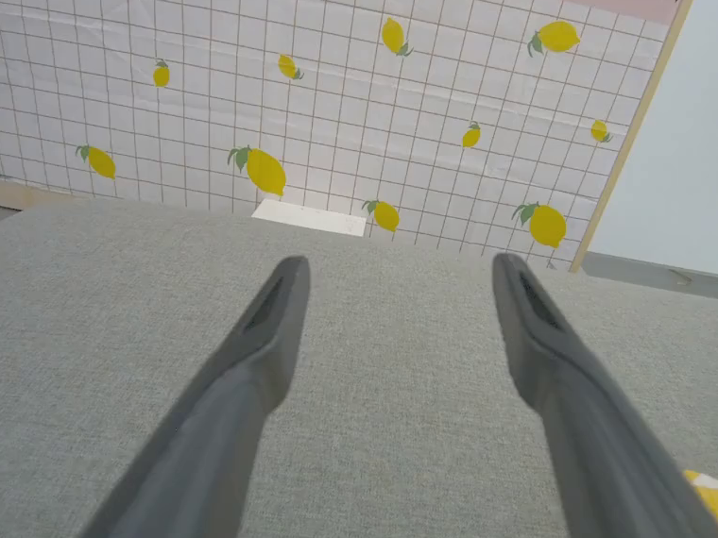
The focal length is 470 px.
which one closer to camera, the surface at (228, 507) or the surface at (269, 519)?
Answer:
The surface at (228, 507)
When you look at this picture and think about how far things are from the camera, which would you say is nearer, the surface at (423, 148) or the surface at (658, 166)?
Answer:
The surface at (423, 148)
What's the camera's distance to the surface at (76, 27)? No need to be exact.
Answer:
Roughly 841 millimetres
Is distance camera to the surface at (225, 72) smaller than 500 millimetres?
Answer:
No
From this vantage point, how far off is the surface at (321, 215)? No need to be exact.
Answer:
Roughly 974 millimetres
